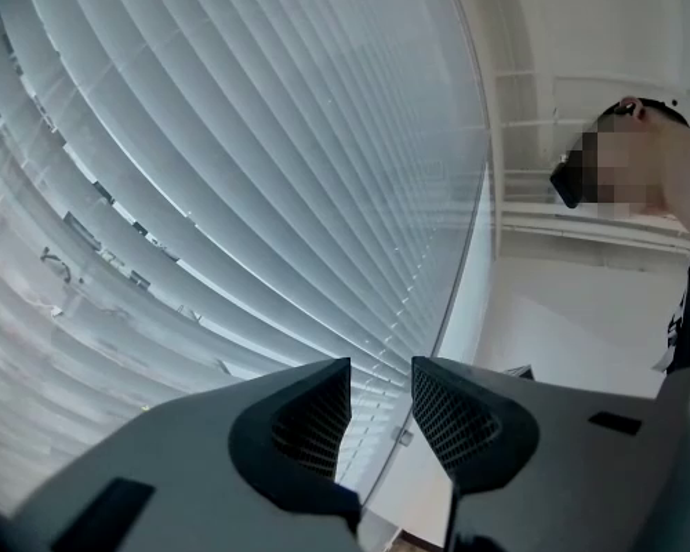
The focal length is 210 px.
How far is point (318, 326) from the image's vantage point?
0.211 m

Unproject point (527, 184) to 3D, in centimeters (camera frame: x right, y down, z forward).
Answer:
(174.3, -87.8, 142.0)

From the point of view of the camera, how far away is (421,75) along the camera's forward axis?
0.251 m

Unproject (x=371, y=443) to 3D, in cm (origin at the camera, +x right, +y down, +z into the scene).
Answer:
(3.7, 29.8, 31.7)

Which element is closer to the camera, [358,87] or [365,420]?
[358,87]

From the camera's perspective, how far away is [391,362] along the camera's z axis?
0.332 metres

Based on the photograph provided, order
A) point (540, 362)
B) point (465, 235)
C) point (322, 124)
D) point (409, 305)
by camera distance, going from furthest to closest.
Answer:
point (540, 362)
point (465, 235)
point (409, 305)
point (322, 124)

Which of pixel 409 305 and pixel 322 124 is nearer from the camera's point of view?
pixel 322 124

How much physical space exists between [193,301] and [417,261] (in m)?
0.309

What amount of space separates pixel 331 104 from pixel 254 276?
6.68 inches

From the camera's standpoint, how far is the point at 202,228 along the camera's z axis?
0.121 m

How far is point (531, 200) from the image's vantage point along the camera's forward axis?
1503 millimetres

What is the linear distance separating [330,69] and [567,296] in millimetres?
2139

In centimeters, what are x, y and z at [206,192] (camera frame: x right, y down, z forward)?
(-9.0, -5.0, 11.8)

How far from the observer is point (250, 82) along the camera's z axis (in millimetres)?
110

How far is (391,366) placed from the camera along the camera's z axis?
33.4 cm

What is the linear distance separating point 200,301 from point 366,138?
21.9 centimetres

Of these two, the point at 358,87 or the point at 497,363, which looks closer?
the point at 358,87

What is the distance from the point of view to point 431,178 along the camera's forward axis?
13.01 inches

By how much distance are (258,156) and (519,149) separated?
2213mm

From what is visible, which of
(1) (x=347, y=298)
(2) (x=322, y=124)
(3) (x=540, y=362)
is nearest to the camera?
(2) (x=322, y=124)

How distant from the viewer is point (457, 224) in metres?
0.466

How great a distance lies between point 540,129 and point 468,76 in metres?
1.358
